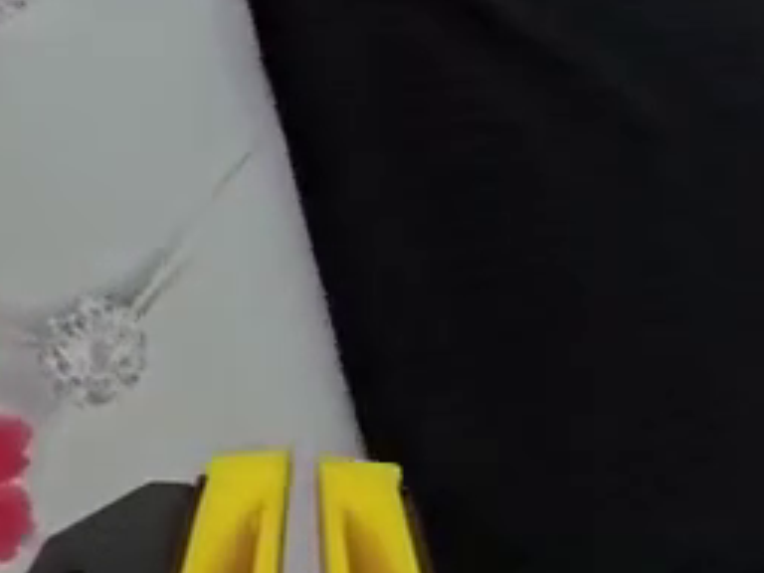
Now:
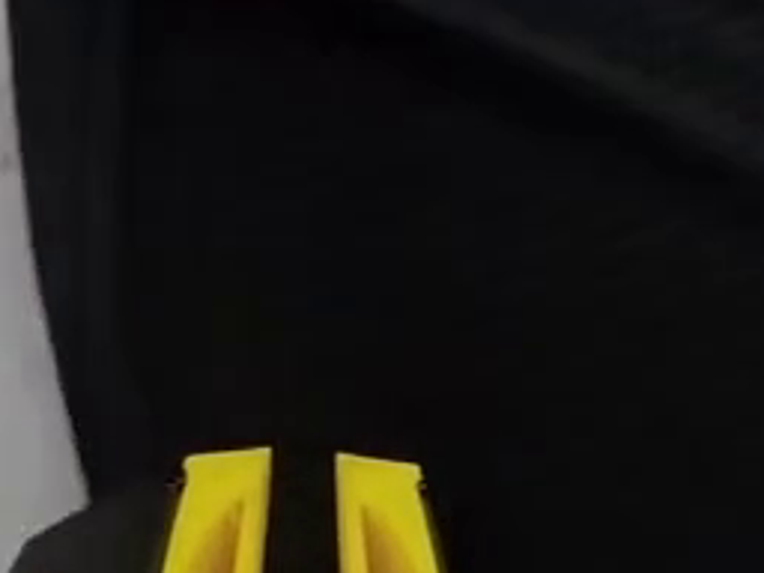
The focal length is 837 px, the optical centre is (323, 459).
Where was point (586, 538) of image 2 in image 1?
[616, 107]
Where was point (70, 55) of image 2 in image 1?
out of view
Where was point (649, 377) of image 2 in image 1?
[652, 21]
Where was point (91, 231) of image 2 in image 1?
out of view
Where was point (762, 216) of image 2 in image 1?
out of view
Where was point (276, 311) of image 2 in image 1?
out of view
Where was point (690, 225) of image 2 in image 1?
out of view
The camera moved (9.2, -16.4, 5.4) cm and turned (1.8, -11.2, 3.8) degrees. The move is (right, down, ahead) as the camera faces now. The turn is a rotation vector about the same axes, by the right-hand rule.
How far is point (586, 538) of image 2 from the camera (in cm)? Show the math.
In image 1: (616, 107)
Lens distortion: too large to triangulate
Estimated depth ≈ 23.1 cm
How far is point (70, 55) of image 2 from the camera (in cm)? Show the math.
In image 1: out of view, so can't triangulate
Estimated depth ≈ 24.8 cm
